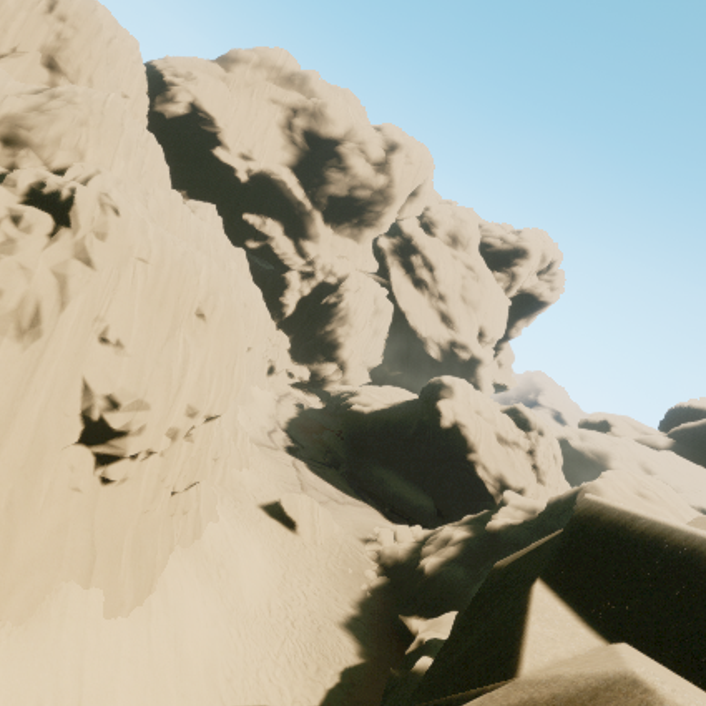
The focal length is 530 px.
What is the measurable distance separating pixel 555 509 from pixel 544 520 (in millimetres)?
972

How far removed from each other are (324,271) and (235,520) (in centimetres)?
4137

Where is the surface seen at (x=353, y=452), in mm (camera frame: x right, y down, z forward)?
(-103, 8523, 48722)

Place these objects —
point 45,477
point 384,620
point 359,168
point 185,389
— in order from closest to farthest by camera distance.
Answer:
1. point 45,477
2. point 185,389
3. point 384,620
4. point 359,168

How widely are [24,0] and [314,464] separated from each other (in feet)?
135

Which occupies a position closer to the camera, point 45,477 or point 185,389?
point 45,477

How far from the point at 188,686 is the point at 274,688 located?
3919 mm

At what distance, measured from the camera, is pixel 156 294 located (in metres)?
17.5

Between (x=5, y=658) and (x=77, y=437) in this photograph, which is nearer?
(x=5, y=658)

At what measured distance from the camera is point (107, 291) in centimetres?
1571

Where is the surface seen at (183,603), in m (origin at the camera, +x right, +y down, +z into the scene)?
(-5.51, 7.95, 18.14)

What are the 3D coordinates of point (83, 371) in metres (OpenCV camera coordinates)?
(-7.76, 0.46, 15.17)

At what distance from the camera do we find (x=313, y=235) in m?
66.0

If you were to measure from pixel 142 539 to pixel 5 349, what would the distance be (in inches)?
278

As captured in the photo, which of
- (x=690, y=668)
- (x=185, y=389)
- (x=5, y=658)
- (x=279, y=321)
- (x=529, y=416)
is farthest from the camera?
(x=279, y=321)

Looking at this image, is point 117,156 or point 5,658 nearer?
point 5,658

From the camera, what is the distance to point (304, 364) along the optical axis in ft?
224

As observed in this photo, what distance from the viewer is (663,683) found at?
3.95ft

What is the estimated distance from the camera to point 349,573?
2939 cm

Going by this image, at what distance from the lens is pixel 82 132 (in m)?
21.0

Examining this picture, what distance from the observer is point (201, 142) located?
6039 centimetres

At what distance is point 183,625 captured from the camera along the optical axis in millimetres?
17336

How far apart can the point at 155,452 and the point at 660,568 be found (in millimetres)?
16908
